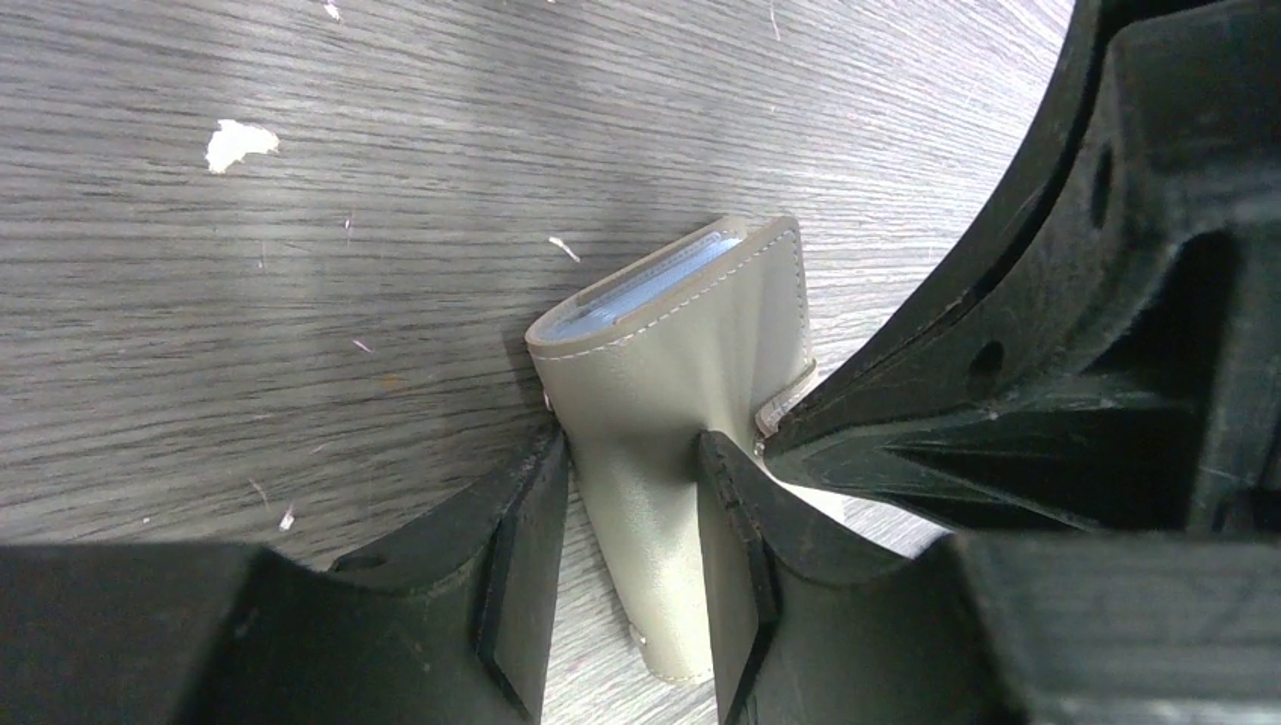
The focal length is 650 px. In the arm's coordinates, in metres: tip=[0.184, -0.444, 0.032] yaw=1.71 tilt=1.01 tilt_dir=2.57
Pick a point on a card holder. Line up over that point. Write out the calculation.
Card holder: at (680, 393)
Where the gripper would land: (629, 444)
Offset right in the picture ≈ 0.004 m
Offset up in the picture ≈ 0.013 m
Picture right, in the arm's axes = (cos(yaw), sin(yaw)) = (cos(1.71), sin(1.71)) = (-0.139, 0.990)
Picture up, in the arm's axes = (-sin(yaw), cos(yaw)) = (-0.990, -0.139)
Move = offset right · picture right + offset up · picture up = 0.004 · (-0.139, 0.990) + 0.013 · (-0.990, -0.139) = (-0.013, 0.002) m
New position = tip + move = (0.184, -0.444) + (-0.013, 0.002) = (0.171, -0.442) m
Length of the move = √((-0.013)² + 0.002²) = 0.013 m
Lined up already (within 0.02 m)? 0.013 < 0.02, so yes
